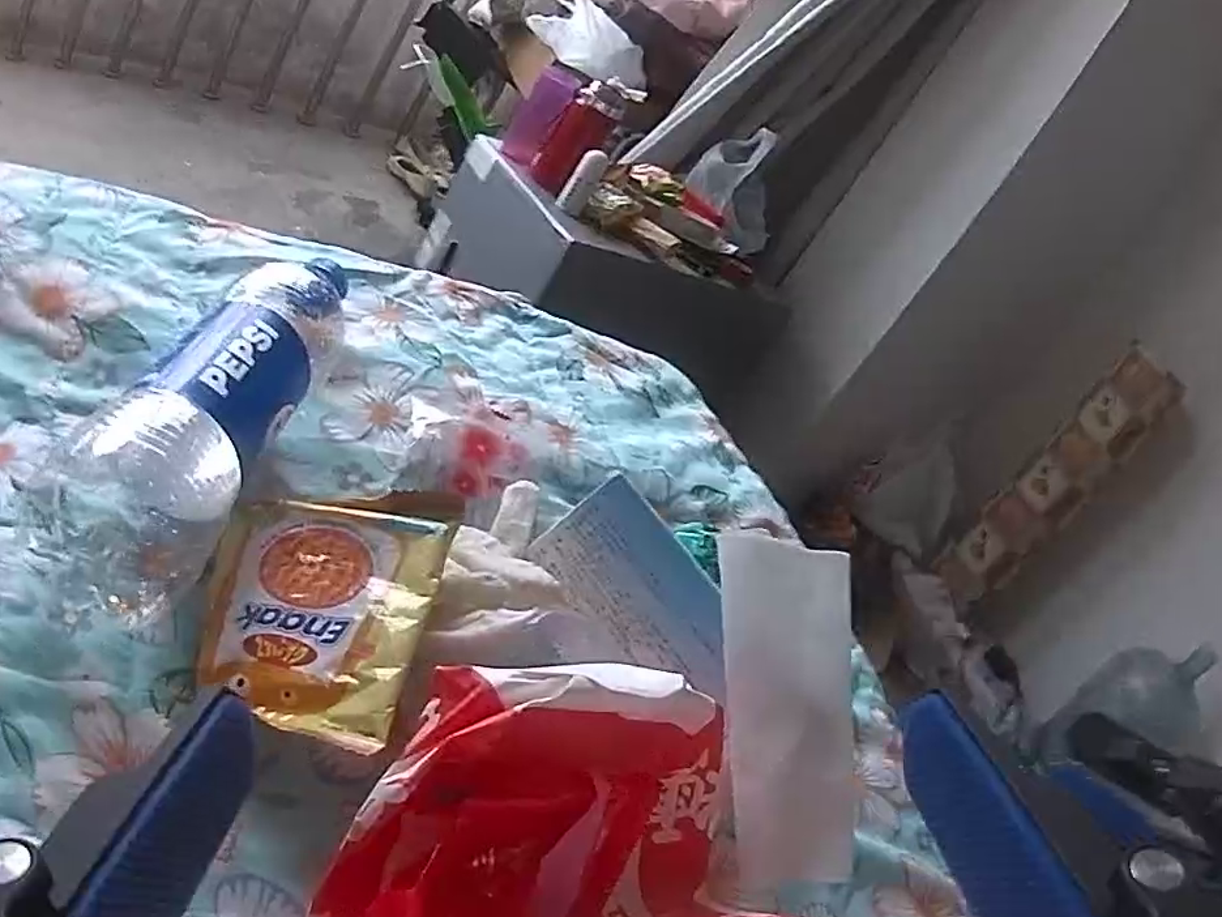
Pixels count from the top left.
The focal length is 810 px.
**Question:** If the yellow snack packet @ <320, 613> had been mistakenly moved to exactly where the white paper strip is, which way would it need to go back in the image, right or left?
Options: left | right
**Answer:** left

**Question:** When passing the blue leaflet over to the Pepsi bottle @ <189, 435>, does the object travel rightward in the photo?
Options: no | yes
**Answer:** no

**Question:** Does the yellow snack packet @ <320, 613> come before or after the image centre in a left-to-right scan?
Options: after | before
**Answer:** before

**Question:** If the arm must grab whichever item is horizontally nearer the left edge of the image, which does it take, the Pepsi bottle @ <189, 435> or the blue leaflet?
Options: the Pepsi bottle | the blue leaflet
**Answer:** the Pepsi bottle

**Question:** Cropping away the upper part of the picture bit by bit, which of the blue leaflet or the Pepsi bottle @ <189, 435> is the last to remain?
Options: the blue leaflet | the Pepsi bottle
**Answer:** the blue leaflet

